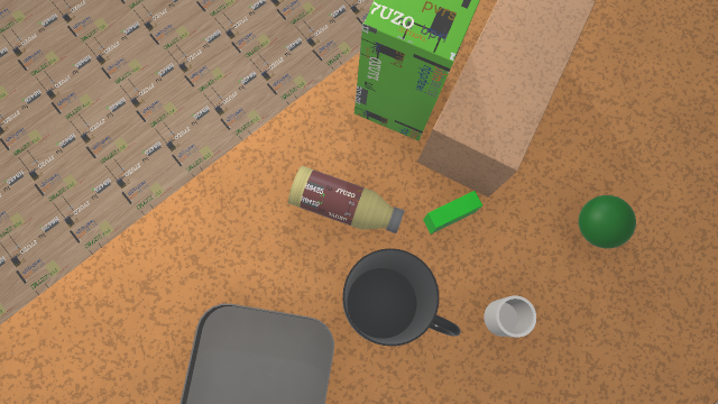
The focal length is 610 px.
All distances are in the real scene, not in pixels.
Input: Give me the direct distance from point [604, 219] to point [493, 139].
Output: 6.9 inches
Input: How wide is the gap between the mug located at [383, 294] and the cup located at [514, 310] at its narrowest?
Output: 1.8 inches
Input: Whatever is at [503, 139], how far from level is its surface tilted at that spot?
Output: 0 degrees
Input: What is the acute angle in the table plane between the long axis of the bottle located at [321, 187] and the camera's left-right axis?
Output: 20 degrees
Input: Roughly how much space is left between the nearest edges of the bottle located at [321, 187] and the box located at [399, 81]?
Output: 3.6 inches
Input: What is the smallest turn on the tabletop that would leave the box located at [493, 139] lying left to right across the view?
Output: 63 degrees
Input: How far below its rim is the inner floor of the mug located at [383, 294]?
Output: 4.6 inches
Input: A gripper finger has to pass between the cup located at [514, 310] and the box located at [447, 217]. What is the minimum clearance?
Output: 4.2 inches
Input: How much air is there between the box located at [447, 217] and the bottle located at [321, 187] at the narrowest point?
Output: 1.0 inches
